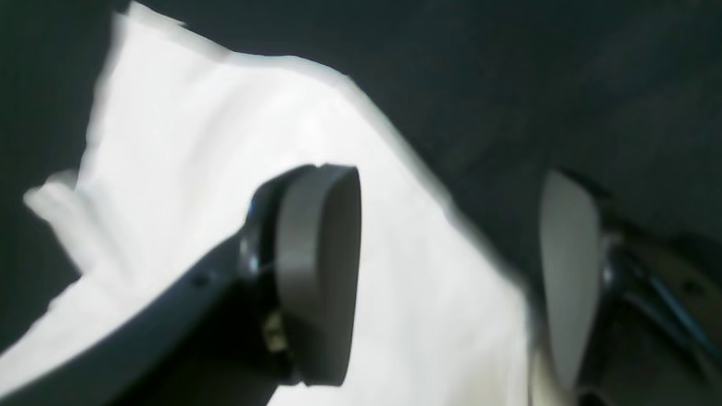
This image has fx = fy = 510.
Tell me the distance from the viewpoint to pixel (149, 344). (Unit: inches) 2.8
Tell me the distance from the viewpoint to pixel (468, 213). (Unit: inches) 8.6
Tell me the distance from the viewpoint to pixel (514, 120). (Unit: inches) 8.3
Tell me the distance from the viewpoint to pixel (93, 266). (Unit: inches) 15.8
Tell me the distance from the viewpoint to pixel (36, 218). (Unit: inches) 18.2
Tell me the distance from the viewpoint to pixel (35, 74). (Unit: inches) 19.3
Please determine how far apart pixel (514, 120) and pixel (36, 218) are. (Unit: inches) 16.3
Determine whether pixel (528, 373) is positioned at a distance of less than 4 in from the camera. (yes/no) No.
